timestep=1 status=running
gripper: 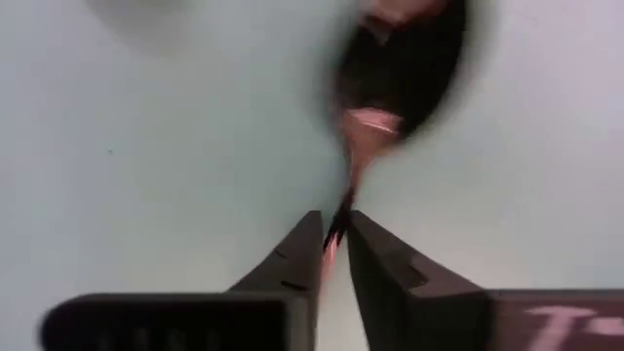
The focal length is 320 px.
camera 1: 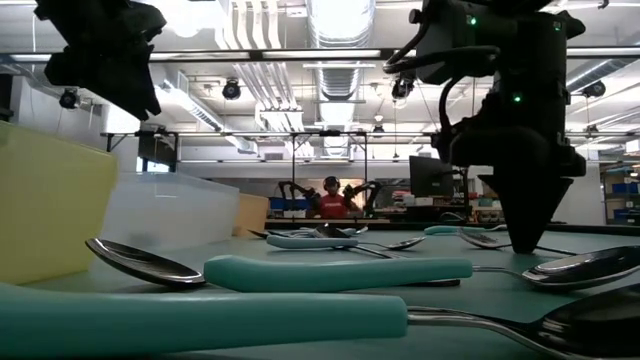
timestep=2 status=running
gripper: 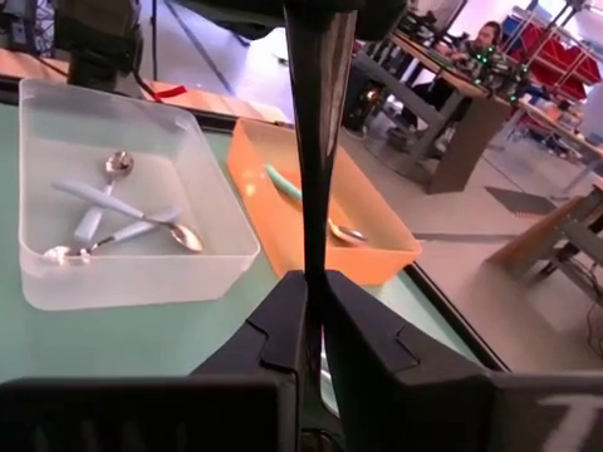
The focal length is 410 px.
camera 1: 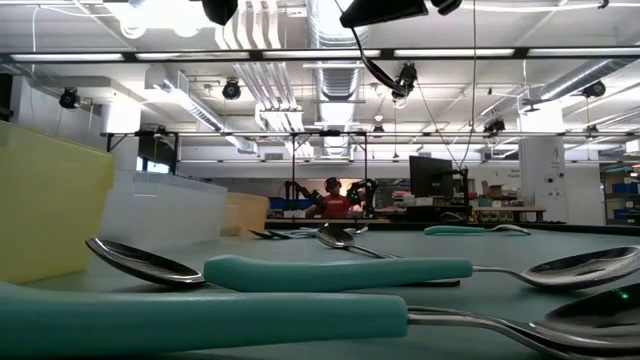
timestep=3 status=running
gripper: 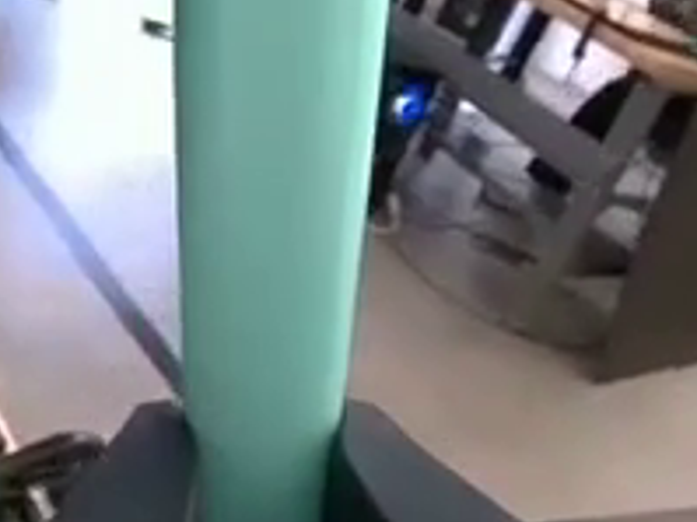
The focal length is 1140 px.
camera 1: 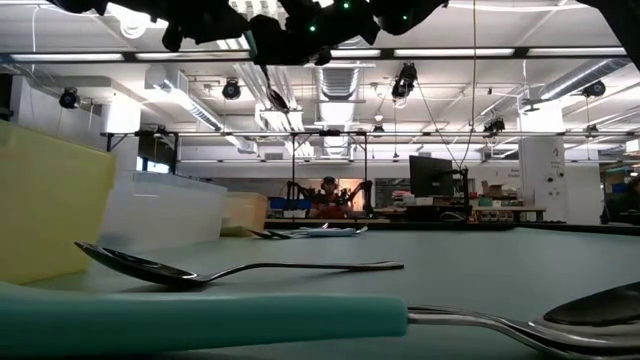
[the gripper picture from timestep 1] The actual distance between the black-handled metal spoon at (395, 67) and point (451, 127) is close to 0.023 metres.
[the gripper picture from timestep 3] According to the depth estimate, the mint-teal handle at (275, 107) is 0.092 metres from the camera.
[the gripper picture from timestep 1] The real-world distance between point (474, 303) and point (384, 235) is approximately 0.044 metres.
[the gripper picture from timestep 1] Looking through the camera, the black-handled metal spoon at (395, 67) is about 0.082 metres away.
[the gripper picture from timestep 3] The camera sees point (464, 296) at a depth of 3.353 metres.
